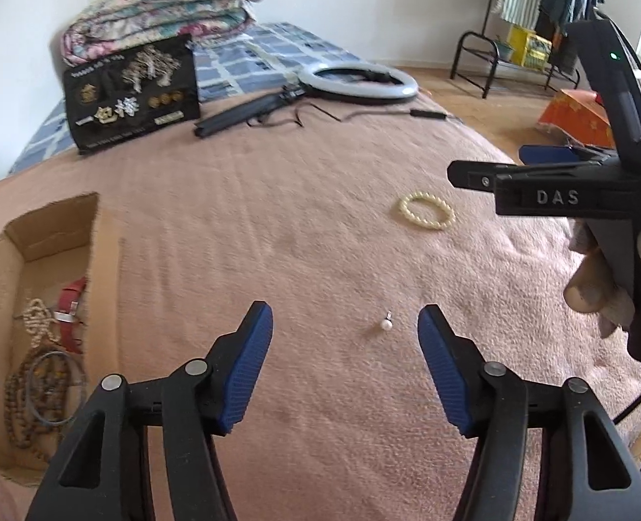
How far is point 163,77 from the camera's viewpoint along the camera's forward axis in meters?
0.370

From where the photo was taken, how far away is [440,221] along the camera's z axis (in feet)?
1.023

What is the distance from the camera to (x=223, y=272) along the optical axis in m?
0.262

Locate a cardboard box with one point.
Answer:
(0,266)

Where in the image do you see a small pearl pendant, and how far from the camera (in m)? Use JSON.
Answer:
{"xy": [384, 323], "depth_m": 0.232}

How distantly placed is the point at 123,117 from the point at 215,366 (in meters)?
0.477

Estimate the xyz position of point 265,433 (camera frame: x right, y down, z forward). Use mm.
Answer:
(-39, 120, 183)

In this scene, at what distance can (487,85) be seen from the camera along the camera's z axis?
1395 mm

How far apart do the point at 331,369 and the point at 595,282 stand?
0.643ft

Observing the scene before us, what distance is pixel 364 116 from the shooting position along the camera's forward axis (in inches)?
18.17

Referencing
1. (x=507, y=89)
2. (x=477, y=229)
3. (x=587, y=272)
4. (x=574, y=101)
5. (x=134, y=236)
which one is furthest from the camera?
(x=507, y=89)

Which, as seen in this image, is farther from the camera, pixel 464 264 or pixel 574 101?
pixel 574 101

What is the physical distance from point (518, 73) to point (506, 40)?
0.604m

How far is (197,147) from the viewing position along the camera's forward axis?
38.7cm

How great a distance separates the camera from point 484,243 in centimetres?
29.5

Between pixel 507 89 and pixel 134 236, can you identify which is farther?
pixel 507 89

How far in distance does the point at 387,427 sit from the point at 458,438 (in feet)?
0.182

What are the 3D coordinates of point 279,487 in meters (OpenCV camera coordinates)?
(-0.030, 0.152, 0.159)

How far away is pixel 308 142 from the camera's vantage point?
1.310 feet

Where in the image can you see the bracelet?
(426, 212)
